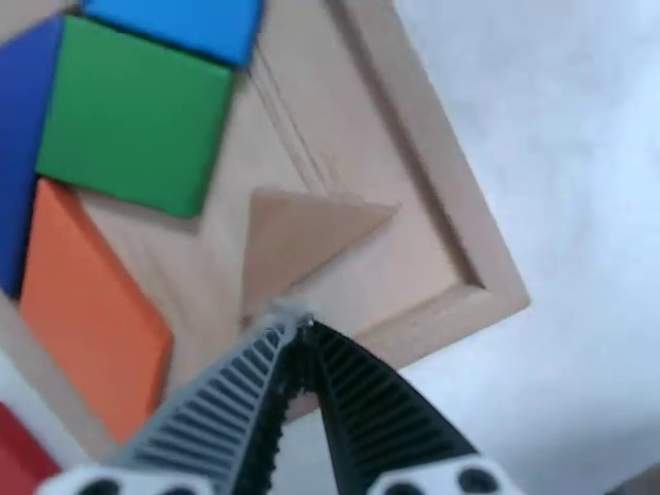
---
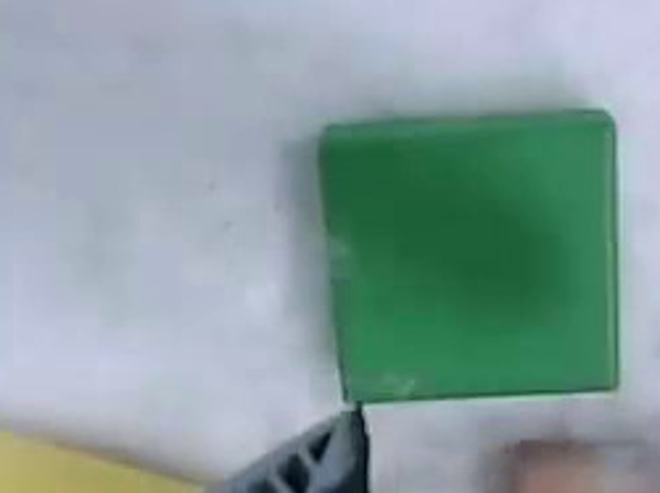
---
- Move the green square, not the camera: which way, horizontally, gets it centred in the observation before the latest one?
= right
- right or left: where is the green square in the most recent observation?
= right
